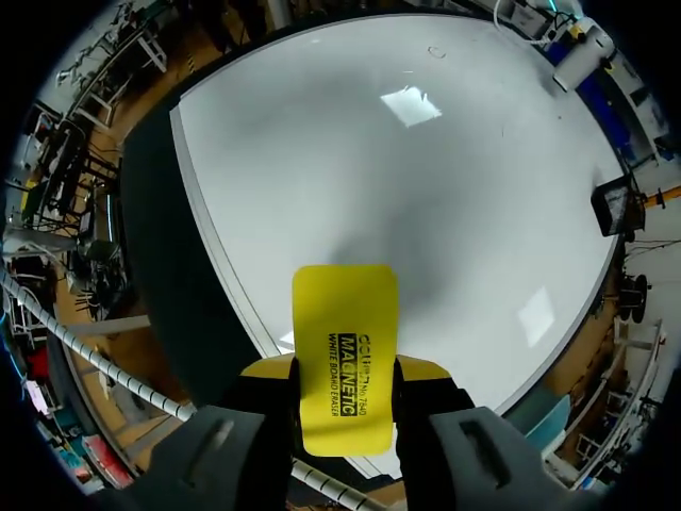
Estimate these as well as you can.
sensor-to-eraser at (344, 346) distance:
3.6 inches
point-to-point distance the eraser at (344, 346)–the spot at (213, 177):
8.0 inches
the spot at (184, 336) distance from viewpoint:
6.9 inches
the spot at (528, 224) camera depth:
7.0 inches
range to the spot at (478, 366):
6.6 inches
the spot at (184, 336) to the spot at (314, 446) dist:
6.9 inches
